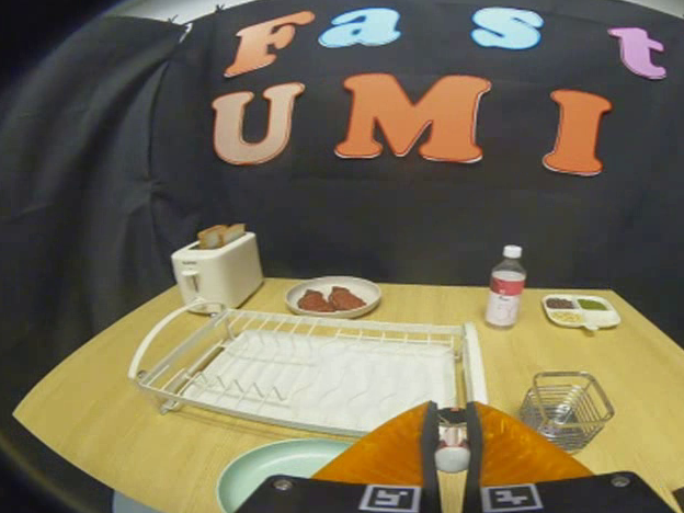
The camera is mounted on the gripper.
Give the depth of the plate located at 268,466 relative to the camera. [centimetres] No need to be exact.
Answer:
31 centimetres
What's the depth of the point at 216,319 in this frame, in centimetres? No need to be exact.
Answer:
57 centimetres
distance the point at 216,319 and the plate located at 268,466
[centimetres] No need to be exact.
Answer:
32 centimetres
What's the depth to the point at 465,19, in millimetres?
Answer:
631 millimetres
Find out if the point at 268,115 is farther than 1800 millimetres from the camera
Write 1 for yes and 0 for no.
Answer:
0
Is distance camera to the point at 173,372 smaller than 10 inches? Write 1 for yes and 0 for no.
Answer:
0
